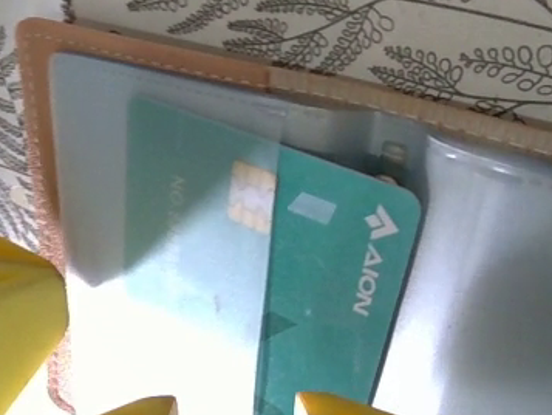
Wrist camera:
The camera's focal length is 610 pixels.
Operator: Can you tell if the teal-blue credit card at pixel (327, 287) is more than 5 cm away from the camera?
[A] No [B] Yes
Robot: [B] Yes
Operator: Give the depth of the spot at (71, 276) relative to the camera.
[A] 13.6 cm [B] 6.4 cm [C] 28.5 cm
Robot: [A] 13.6 cm
Operator: Under 10 cm from the camera, the spot at (484, 160)?
[A] No [B] Yes
Robot: [B] Yes
Operator: How far apart, point to point, are the spot at (71, 276) and the teal-blue credit card at pixel (327, 287)?
[A] 21.7 cm [B] 12.1 cm [C] 6.7 cm [D] 39.1 cm
Robot: [C] 6.7 cm
